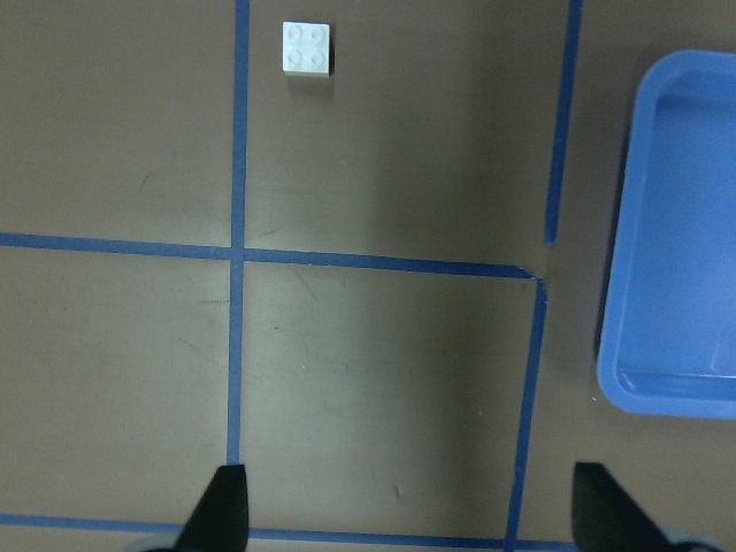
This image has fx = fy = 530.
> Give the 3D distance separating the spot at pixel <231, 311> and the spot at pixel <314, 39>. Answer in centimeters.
That's roughly 21.1 cm.
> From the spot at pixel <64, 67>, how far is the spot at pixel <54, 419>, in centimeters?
Around 27.6 cm, point to point.
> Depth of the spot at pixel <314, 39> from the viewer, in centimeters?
The spot at pixel <314, 39> sits about 36.8 cm away.
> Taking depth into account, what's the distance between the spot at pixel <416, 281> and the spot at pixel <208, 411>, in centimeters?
Roughly 20.1 cm.
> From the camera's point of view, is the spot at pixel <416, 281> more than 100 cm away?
no
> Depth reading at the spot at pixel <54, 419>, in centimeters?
It's about 43.5 cm away.
